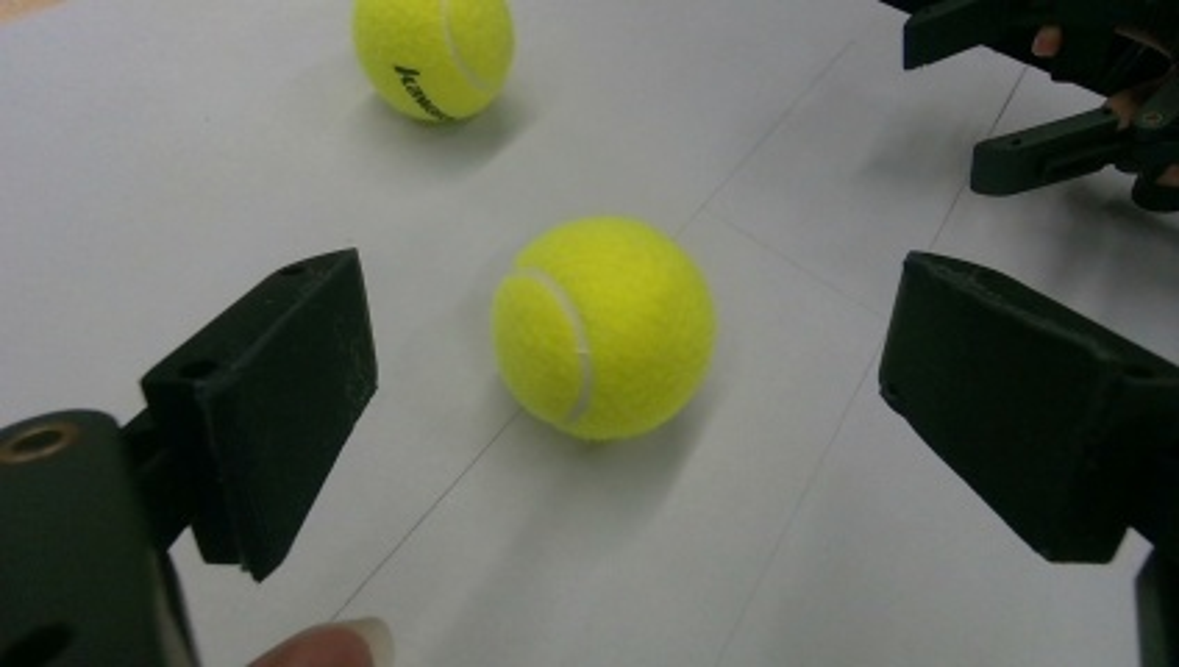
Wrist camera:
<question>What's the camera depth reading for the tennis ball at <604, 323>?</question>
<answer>15.4 centimeters</answer>
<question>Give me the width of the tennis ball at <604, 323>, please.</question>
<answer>6.1 centimeters</answer>
